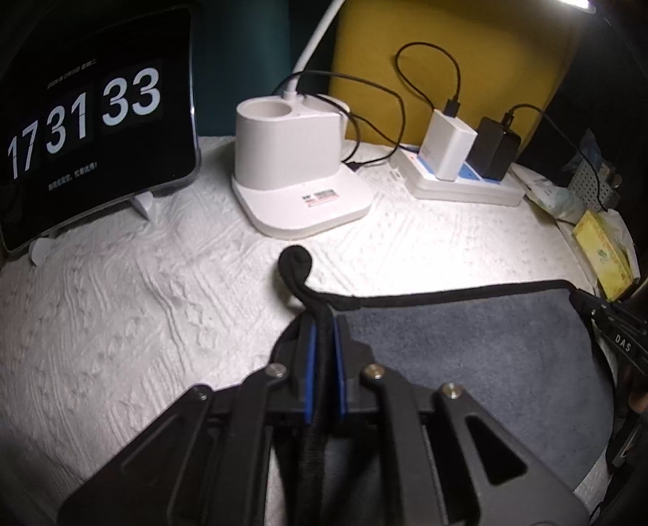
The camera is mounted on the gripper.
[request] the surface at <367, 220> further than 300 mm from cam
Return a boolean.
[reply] false
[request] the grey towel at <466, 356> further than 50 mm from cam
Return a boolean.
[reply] true
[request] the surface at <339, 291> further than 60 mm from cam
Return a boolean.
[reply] true
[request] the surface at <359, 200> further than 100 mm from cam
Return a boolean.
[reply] true
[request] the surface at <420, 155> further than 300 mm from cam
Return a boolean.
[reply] false
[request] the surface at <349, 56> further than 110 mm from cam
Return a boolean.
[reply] true
